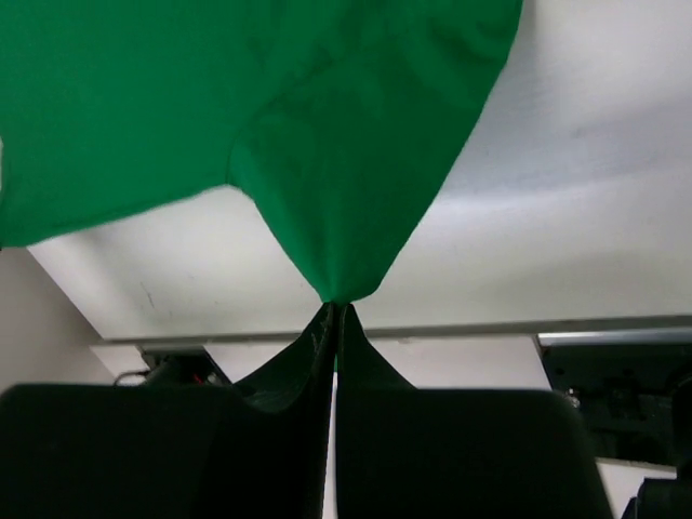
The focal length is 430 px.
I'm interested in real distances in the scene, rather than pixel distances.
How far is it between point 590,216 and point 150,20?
0.986ft

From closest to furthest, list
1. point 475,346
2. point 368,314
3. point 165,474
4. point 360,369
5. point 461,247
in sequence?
point 165,474
point 360,369
point 461,247
point 475,346
point 368,314

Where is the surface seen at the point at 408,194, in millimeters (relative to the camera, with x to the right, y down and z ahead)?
(25, -30, 206)

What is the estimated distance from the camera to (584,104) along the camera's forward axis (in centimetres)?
20.2

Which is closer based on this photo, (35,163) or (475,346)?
(475,346)

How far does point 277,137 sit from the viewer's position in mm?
259

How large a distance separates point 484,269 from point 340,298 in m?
0.164

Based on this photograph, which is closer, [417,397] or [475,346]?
[417,397]

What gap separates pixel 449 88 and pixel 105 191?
354 millimetres

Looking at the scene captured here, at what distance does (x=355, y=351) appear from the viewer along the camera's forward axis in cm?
9.8

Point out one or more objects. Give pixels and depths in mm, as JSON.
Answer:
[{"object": "green t-shirt", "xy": [347, 142], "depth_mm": 226}]

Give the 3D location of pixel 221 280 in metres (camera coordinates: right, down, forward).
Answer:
(-0.142, 0.025, 0.447)

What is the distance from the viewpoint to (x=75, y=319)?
0.771m

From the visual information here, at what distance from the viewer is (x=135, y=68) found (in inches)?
12.01

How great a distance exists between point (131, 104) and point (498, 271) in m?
0.302

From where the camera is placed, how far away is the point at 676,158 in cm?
19.7

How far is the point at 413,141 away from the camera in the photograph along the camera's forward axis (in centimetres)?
21.2

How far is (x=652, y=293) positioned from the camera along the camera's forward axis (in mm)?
239
